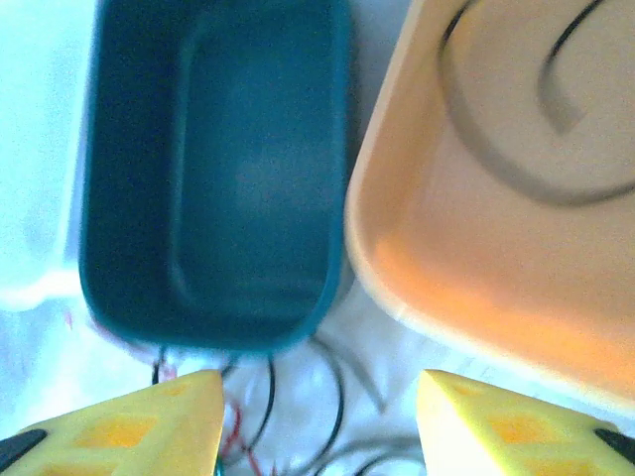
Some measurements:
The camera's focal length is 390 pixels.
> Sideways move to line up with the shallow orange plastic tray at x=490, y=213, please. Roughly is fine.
right 90 millimeters
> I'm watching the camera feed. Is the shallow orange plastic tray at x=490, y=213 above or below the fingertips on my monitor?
above
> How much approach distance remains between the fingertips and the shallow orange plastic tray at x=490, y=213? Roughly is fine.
120 millimeters
